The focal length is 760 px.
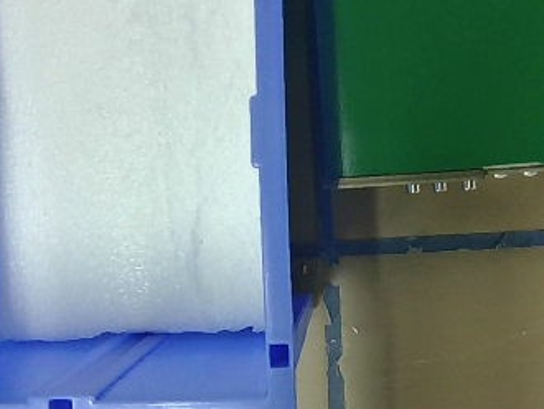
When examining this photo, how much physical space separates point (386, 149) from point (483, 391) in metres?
0.166

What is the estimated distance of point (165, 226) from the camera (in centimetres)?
43.6

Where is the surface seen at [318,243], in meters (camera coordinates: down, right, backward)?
(0.023, 0.028, -0.448)

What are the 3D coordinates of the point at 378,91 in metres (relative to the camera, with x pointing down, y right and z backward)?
(-0.057, 0.054, -0.384)

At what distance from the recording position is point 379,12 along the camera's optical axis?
0.382 m

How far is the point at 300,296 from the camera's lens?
43.0 centimetres

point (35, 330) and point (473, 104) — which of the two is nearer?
point (473, 104)

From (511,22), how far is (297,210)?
15.9 cm

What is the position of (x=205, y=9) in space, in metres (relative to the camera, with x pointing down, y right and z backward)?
(-0.108, -0.036, -0.431)

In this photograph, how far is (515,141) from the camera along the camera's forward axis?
37.6cm

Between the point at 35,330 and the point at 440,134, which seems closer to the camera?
the point at 440,134

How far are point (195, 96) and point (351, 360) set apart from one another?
0.585ft

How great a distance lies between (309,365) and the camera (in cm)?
45.3

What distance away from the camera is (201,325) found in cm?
43.7

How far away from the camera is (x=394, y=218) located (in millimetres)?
442

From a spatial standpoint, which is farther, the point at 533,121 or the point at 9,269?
the point at 9,269

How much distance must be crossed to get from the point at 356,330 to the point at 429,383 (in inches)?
2.12

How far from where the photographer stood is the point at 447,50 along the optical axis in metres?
0.379

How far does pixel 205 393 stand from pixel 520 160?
0.626ft

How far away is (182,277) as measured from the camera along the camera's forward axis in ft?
1.434

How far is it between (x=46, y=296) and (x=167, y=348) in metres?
0.079
